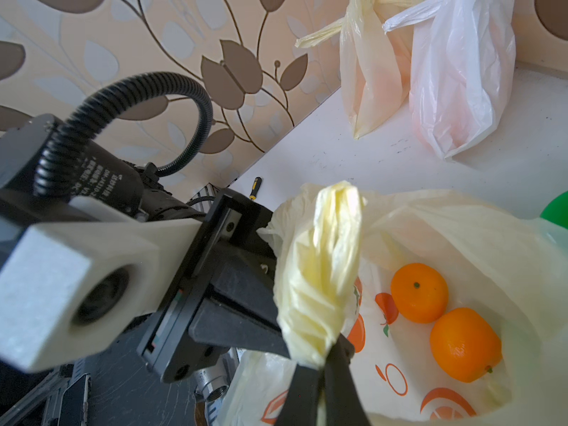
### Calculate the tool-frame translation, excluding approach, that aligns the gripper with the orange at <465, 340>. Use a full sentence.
To line the gripper up with the orange at <465, 340> in its own frame, it should move 15.8 centimeters to the right and 14.8 centimeters down.

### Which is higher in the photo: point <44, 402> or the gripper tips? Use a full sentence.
In the photo, the gripper tips appear higher than point <44, 402>.

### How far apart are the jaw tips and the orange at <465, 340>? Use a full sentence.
The orange at <465, 340> lies roughly 24.4 centimeters from the fingertips.

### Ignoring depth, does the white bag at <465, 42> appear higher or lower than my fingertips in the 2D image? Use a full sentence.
In the 2D image, the white bag at <465, 42> appears higher than the fingertips.

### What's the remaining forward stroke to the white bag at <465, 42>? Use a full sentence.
Projected onto the approach axis, the distance from the fingertips to the white bag at <465, 42> comes to 33.7 centimeters.

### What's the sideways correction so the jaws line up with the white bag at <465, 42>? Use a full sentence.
The lateral offset of the white bag at <465, 42> from the gripper fingertips is 20.3 centimeters to the right.

